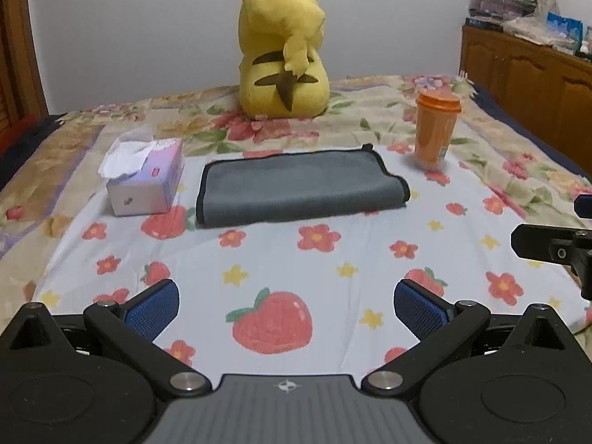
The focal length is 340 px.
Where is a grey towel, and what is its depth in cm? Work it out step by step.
Position in the image: (299, 188)
Endpoints: (197, 197), (398, 175)
Size in the image = sqrt((398 - 197)^2 + (197 - 175)^2) = 202 px
Physical size: about 30.2 cm
Depth = focal length * physical size / size in the image = 340 * 30.2 / 202 = 50.8 cm
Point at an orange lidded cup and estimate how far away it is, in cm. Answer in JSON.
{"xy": [437, 130], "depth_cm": 52.6}
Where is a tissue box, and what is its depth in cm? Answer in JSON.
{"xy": [146, 179], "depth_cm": 44.1}
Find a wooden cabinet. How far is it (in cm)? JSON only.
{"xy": [556, 82], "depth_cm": 107.1}
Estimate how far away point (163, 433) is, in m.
0.043
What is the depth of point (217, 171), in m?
0.551
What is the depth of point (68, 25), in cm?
136.9
